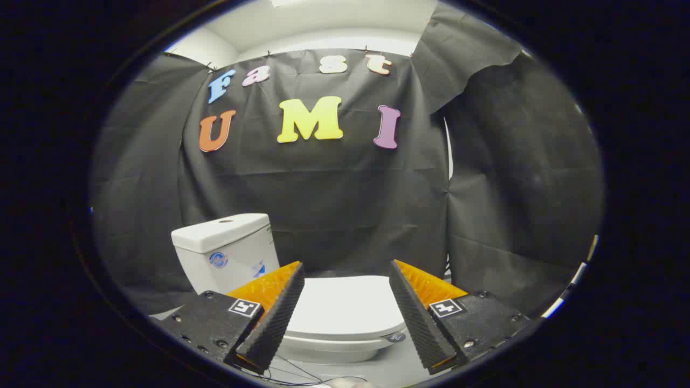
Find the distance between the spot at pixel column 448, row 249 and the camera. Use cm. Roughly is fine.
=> ~93 centimeters
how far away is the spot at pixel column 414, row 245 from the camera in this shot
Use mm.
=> ~1022 millimeters
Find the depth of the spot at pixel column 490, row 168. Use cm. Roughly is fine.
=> ~61 centimeters
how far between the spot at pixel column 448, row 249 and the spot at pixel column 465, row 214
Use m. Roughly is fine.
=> ~0.30 meters
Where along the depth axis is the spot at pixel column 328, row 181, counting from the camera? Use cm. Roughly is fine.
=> ~100 centimeters
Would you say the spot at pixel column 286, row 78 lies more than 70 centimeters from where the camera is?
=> yes
